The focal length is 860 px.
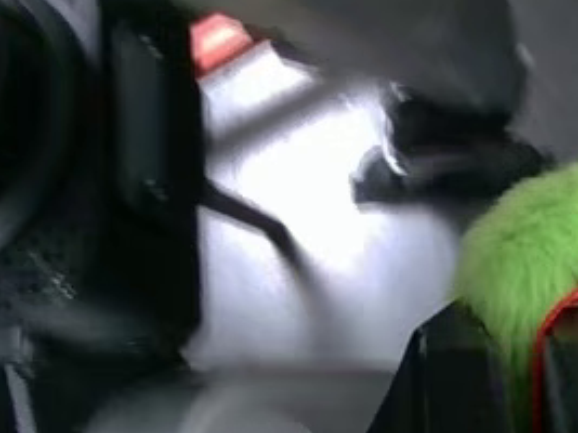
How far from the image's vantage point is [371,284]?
2.815 feet

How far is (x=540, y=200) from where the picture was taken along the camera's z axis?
0.101 meters

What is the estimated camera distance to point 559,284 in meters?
0.088

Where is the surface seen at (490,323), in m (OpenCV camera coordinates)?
(0.021, 0.011, 0.087)

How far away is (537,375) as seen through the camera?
0.080 meters

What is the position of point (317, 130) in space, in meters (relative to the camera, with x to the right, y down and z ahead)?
(0.031, -0.089, 0.901)

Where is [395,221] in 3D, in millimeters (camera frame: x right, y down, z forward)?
(108, 6, 861)

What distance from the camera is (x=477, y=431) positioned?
0.071 m

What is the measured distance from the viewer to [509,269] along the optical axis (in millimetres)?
91

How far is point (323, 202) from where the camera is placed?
887 mm

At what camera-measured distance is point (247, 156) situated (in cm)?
92.0

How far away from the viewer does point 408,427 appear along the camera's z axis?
7.5cm
